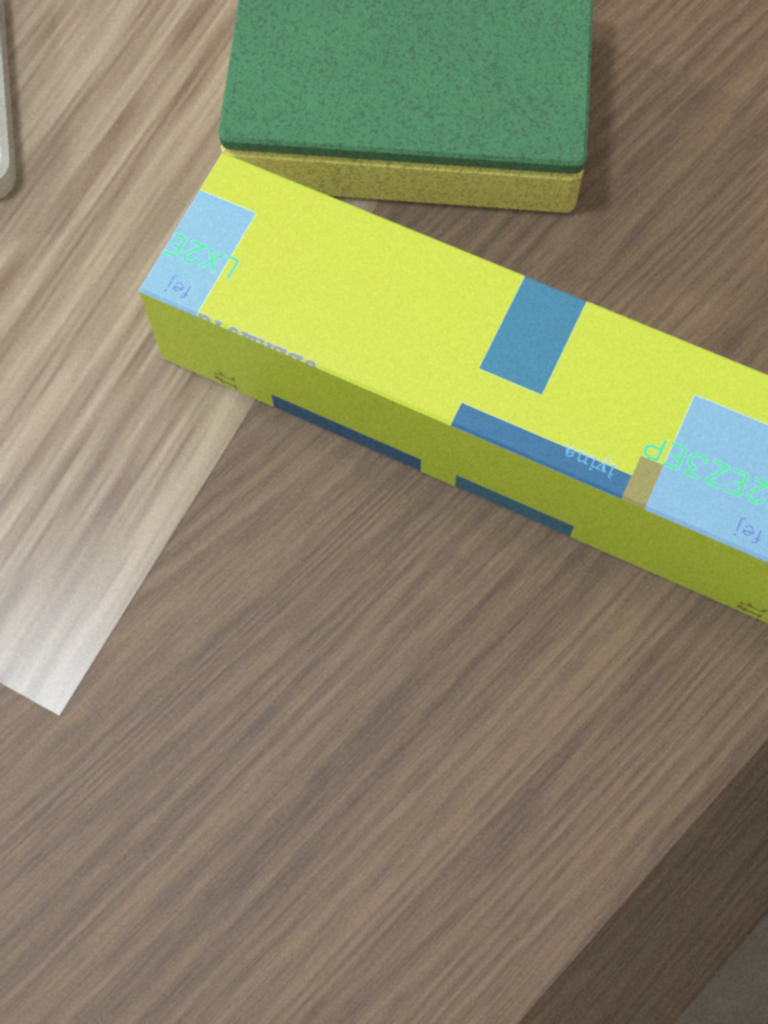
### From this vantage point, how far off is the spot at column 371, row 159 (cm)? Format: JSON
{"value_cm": 39.3}

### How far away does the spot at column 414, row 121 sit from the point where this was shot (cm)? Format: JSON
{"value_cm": 39.1}

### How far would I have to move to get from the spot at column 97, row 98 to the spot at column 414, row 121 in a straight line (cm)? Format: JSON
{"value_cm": 10.9}

